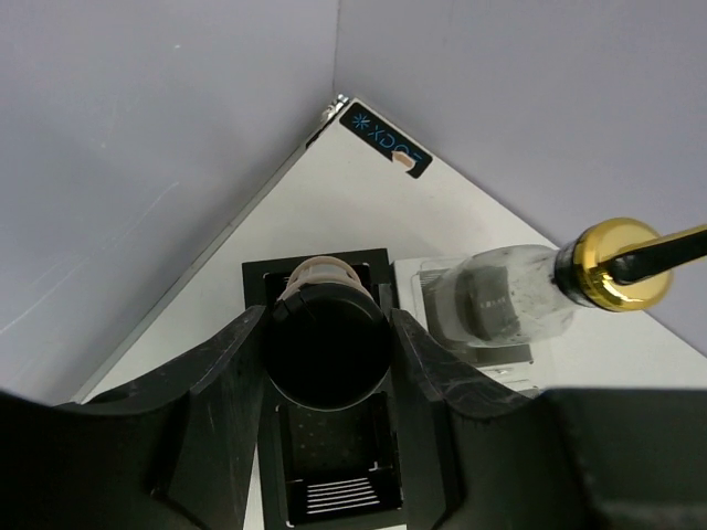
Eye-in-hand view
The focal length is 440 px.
Point <632, 66> is at a depth of 27.8 centimetres.
Of the dark-capped spice jar at <325, 341> and point <554, 152>, the camera is closer to the dark-capped spice jar at <325, 341>.
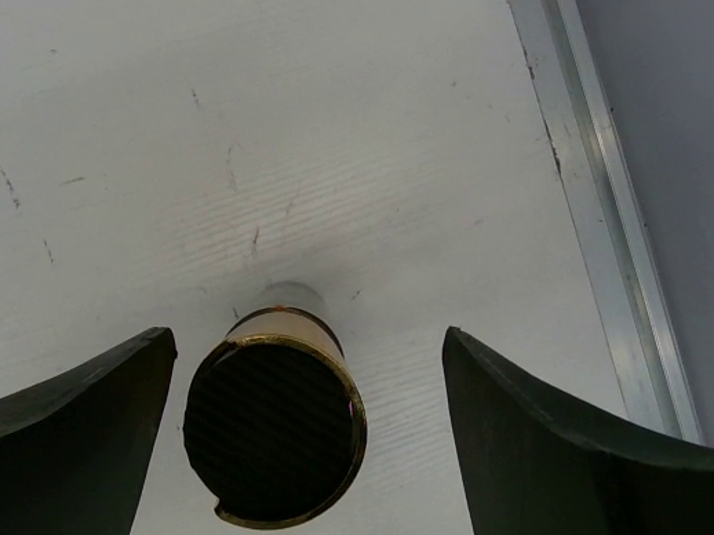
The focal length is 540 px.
The slim black-capped bottle at <274, 430> is at a depth of 11.5 centimetres.
Of point <283, 43> and point <211, 410>, the camera is closer to point <211, 410>.
